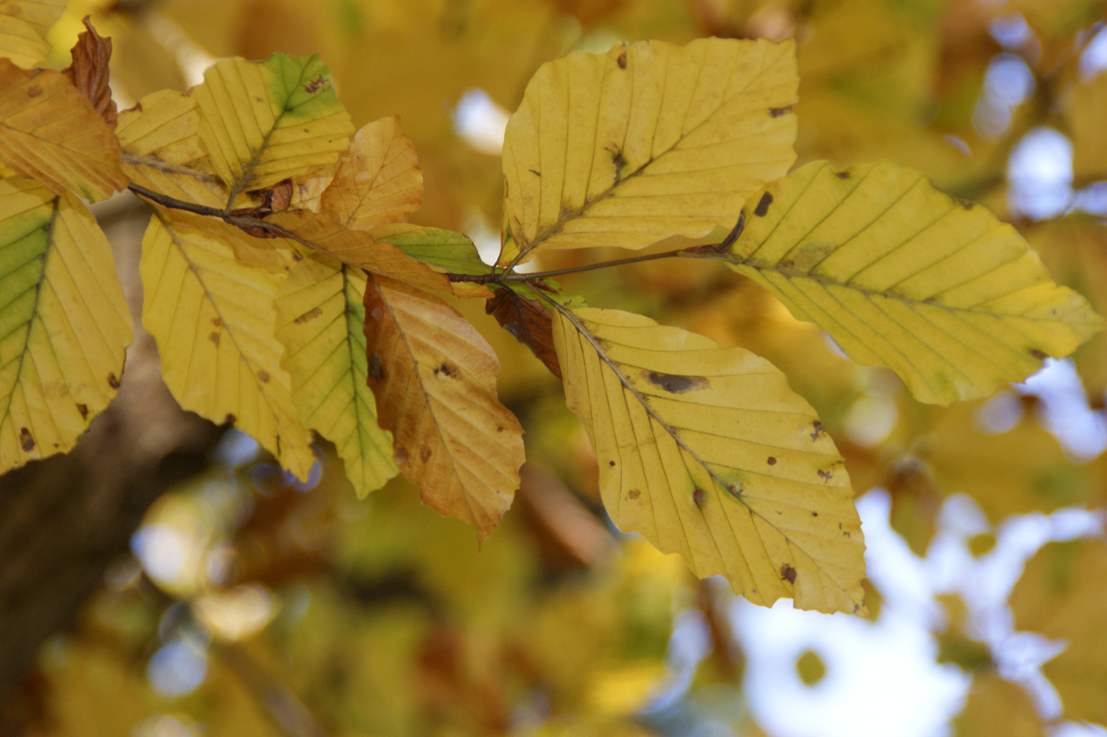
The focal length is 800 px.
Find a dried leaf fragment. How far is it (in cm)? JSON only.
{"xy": [93, 71], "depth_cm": 15.2}
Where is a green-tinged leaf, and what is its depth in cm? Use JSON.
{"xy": [713, 459], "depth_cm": 15.5}
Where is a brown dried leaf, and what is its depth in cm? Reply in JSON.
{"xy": [440, 402], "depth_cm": 16.6}
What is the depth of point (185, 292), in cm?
17.7
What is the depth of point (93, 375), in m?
0.171
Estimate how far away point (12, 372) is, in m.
0.168
